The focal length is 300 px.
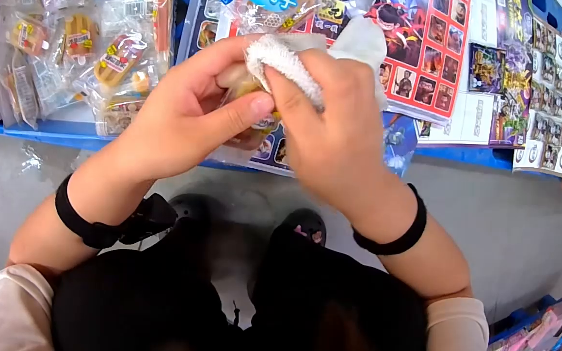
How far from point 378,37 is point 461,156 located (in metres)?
0.293

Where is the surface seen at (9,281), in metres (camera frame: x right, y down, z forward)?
(-0.231, 0.107, 0.169)

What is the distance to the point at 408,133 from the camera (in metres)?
0.412

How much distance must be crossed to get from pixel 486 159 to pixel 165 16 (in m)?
0.583

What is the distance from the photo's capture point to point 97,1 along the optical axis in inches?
10.86

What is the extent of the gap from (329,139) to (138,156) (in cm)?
12.4

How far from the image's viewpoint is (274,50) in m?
0.161

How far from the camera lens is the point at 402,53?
1.092 feet

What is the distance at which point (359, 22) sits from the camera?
0.302m

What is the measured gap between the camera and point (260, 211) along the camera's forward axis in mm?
601

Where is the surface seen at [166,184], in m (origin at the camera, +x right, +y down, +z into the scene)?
(-0.213, 0.019, 0.532)

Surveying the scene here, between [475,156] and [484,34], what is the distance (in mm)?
217

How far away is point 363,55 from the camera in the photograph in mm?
307

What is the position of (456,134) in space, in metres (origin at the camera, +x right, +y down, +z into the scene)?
(0.302, -0.058, 0.441)

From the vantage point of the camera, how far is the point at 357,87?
168mm

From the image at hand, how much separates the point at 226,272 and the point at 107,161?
0.533 m

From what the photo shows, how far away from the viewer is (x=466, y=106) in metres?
0.423
